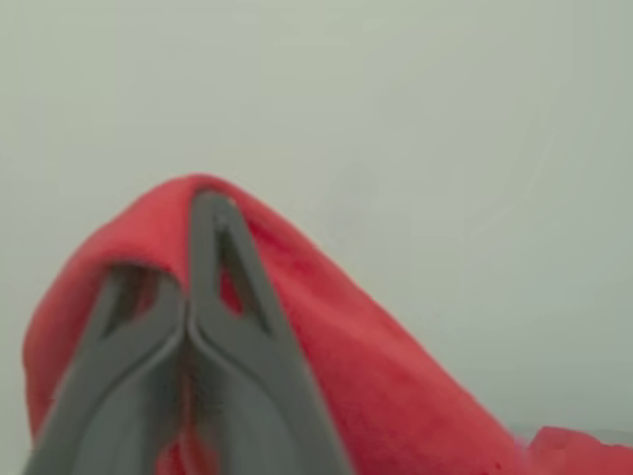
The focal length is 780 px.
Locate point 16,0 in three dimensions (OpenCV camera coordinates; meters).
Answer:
(-0.204, -0.163, 0.501)

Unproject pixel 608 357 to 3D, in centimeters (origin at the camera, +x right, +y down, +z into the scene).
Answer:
(21.0, 8.6, 64.0)

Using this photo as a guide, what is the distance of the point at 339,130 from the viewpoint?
55.6 centimetres

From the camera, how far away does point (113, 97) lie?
0.537 metres

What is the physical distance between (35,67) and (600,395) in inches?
19.17

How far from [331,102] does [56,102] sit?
0.195 m

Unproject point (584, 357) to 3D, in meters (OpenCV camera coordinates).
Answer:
(0.194, 0.086, 0.640)

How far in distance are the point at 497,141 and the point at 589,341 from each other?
0.174 metres

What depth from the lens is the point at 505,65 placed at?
0.539m

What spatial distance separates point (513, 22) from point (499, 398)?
28.8 cm

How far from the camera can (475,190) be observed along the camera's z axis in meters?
0.580

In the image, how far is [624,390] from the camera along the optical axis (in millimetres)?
653

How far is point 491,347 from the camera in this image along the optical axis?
25.02 inches

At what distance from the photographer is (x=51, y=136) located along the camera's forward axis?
1.793 feet

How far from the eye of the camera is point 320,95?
0.544 m

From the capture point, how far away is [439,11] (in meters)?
0.521
